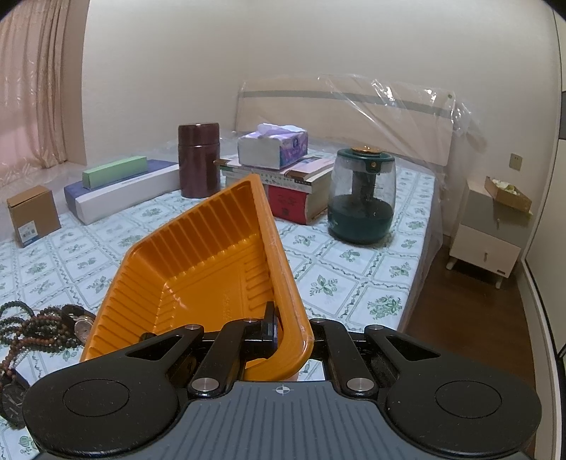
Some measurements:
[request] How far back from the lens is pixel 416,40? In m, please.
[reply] 1.08
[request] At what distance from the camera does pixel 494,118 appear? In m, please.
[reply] 1.01
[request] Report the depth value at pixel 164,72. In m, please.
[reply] 1.26
